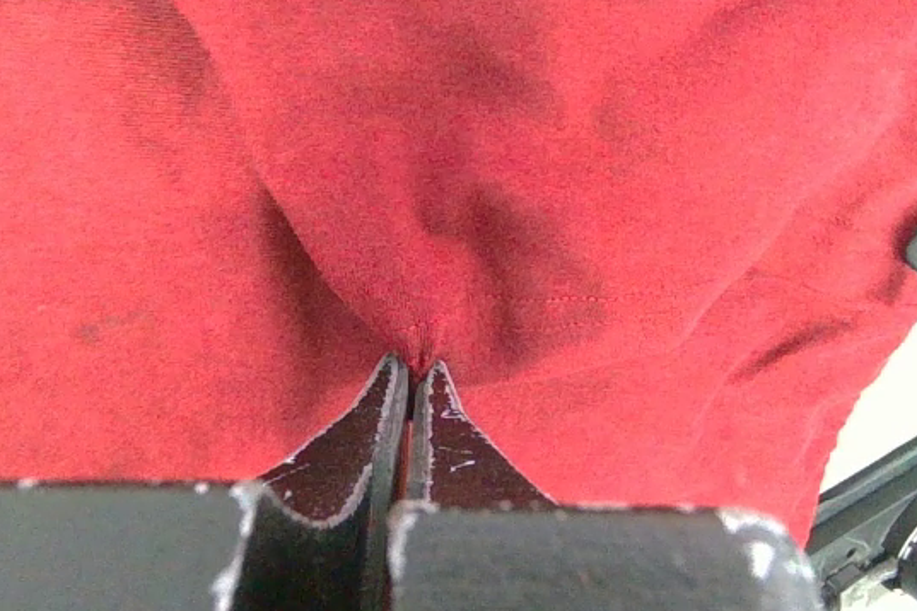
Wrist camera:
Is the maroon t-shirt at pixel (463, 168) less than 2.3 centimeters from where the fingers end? No.
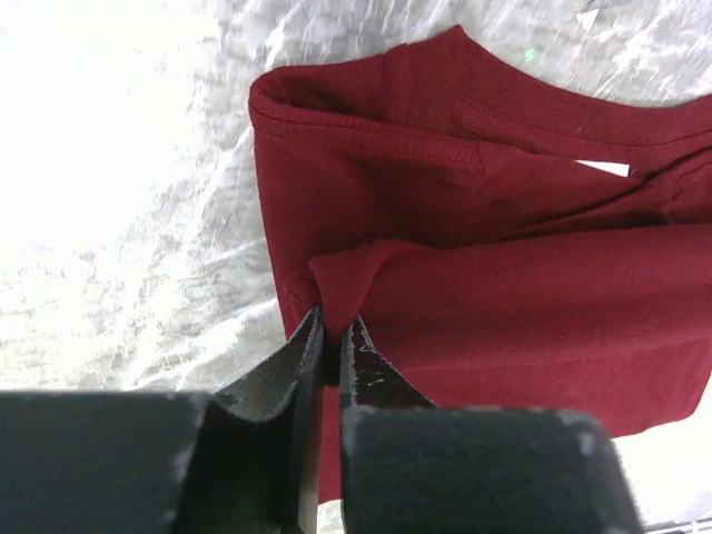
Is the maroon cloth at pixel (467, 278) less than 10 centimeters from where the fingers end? Yes.
